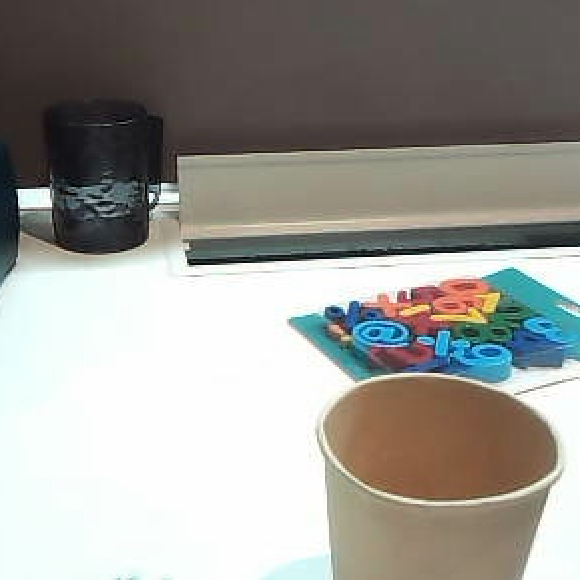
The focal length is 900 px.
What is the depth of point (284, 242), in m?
0.686
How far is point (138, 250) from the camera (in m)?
0.674
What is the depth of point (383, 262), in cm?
65.1
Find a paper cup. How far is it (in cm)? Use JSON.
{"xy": [443, 465], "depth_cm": 32.2}
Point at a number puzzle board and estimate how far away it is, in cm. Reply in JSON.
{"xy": [501, 329], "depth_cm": 52.5}
